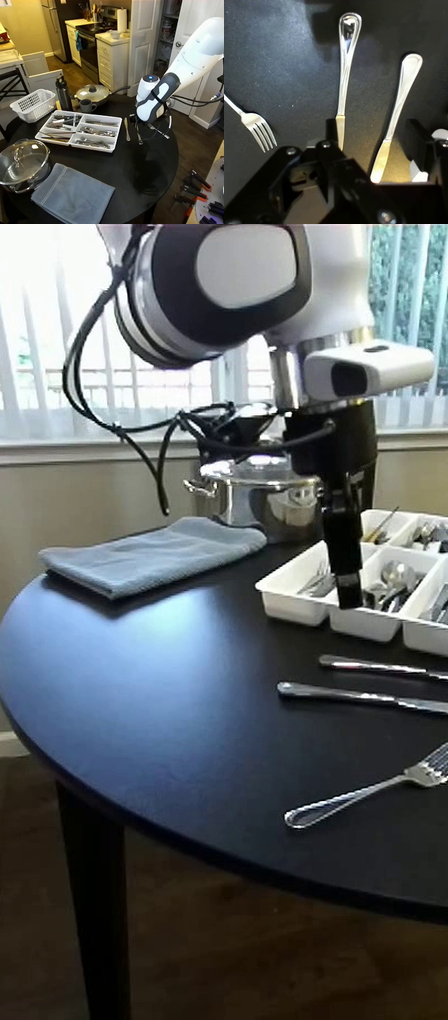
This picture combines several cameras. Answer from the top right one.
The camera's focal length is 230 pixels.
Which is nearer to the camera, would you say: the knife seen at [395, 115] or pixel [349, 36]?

pixel [349, 36]

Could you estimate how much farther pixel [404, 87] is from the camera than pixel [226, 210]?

0.190 m

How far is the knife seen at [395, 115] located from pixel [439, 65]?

0.077 m

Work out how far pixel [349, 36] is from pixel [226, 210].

0.203 m

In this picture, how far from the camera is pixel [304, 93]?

0.273 m

